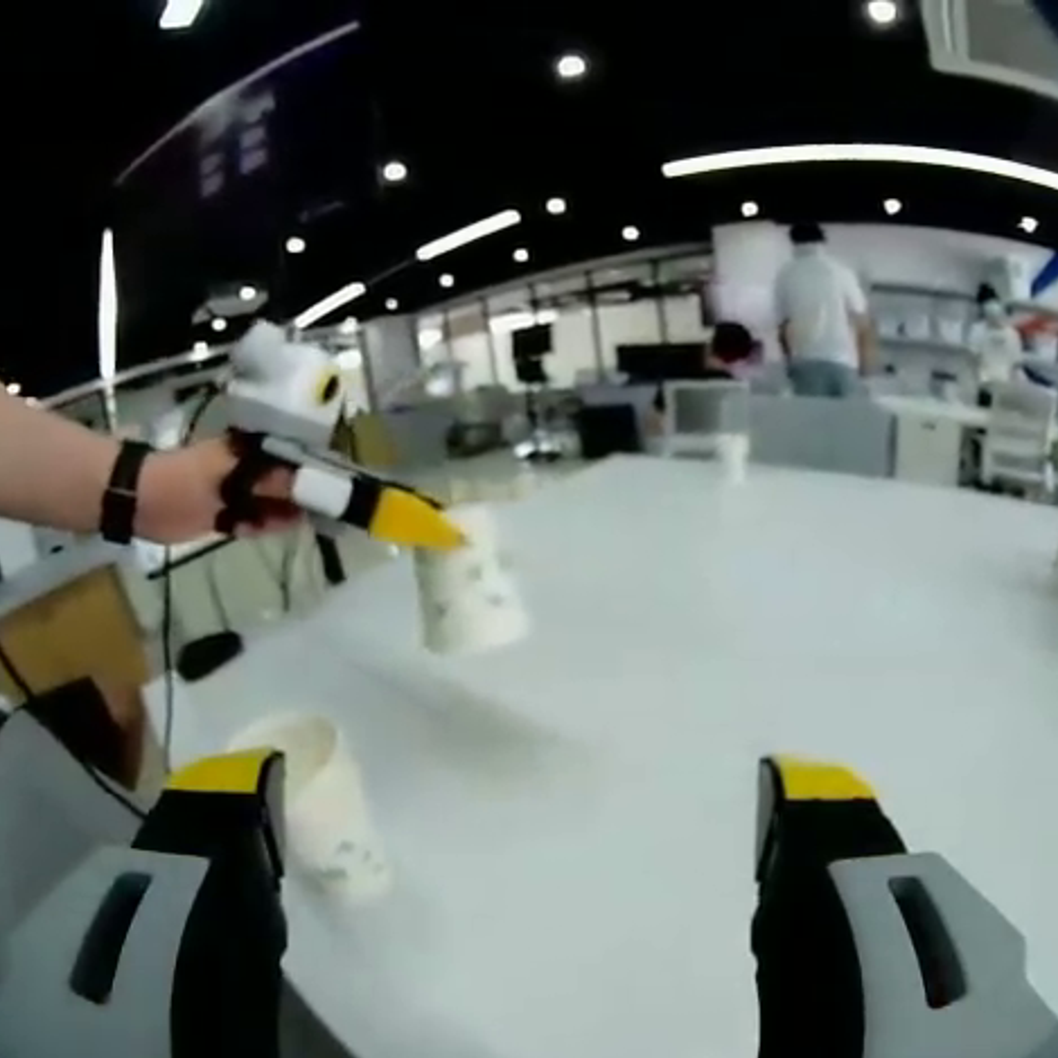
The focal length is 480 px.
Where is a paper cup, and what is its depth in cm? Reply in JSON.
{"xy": [470, 596], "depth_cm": 28.0}
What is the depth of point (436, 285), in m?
5.005
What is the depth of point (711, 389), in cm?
199.4
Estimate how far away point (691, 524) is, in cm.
72.6
